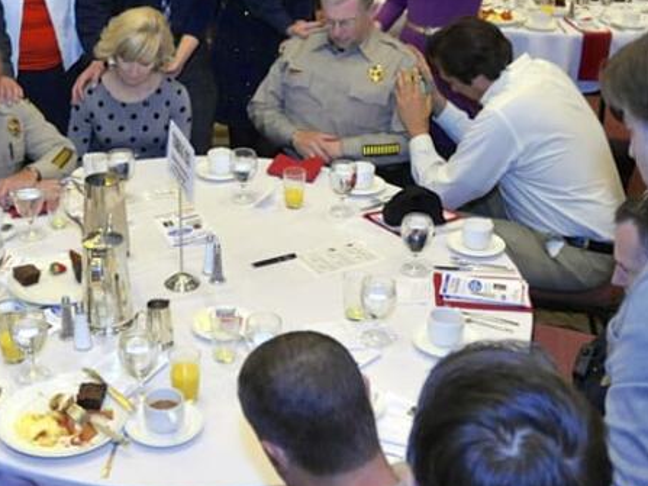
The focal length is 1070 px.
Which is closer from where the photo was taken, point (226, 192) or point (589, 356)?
point (589, 356)

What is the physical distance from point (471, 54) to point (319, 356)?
7.65 ft

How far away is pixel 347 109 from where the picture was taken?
4.55m

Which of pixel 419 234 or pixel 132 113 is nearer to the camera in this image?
pixel 419 234

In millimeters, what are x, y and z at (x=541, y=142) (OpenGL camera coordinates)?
(742, 339, -3693)

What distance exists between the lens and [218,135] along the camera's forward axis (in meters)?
6.94

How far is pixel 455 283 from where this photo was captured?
9.89 ft

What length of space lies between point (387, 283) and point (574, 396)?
160 cm

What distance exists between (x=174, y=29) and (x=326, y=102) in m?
0.98

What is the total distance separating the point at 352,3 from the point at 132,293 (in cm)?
189

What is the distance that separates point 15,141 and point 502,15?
333 cm

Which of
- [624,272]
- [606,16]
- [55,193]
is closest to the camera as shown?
[624,272]

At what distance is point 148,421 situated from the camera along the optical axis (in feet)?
7.89

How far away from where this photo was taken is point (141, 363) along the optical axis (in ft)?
8.55

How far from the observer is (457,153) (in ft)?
12.5

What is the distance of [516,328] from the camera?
2870 millimetres

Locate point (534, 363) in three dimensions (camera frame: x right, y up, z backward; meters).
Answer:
(0.26, -0.15, -1.32)

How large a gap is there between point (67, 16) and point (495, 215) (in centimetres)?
226

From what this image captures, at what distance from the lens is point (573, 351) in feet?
11.1

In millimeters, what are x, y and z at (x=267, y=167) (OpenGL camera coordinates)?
(-212, 279, -3995)

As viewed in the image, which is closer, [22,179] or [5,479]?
[5,479]

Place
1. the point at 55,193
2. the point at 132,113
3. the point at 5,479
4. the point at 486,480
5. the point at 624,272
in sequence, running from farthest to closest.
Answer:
the point at 132,113 → the point at 55,193 → the point at 624,272 → the point at 5,479 → the point at 486,480

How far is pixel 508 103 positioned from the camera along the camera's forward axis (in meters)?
3.70
